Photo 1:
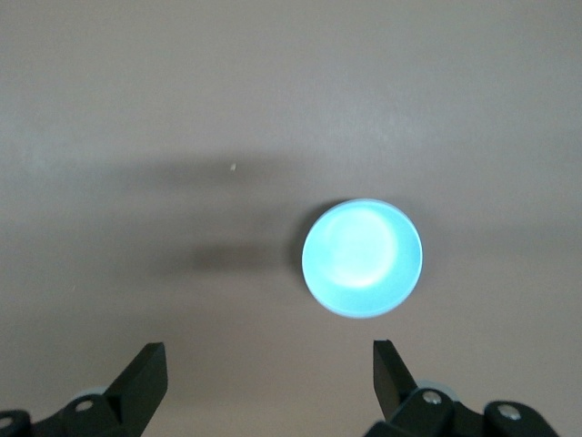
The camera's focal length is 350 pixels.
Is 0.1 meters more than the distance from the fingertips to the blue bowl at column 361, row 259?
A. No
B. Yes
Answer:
A
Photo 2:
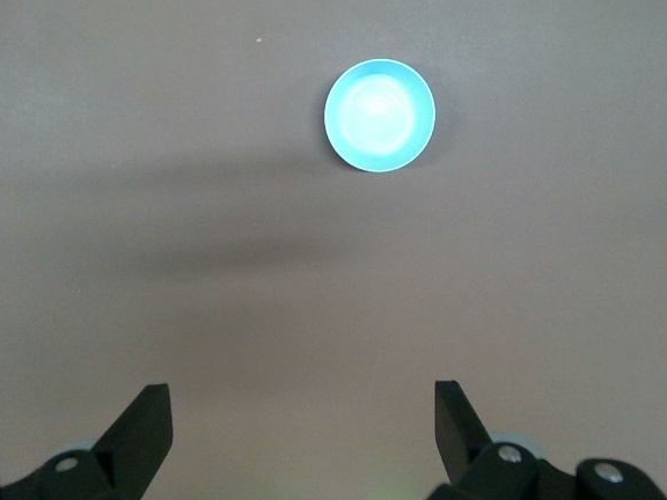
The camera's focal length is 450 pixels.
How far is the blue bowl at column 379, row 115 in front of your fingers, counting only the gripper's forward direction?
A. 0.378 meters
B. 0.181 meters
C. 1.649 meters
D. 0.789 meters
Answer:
A
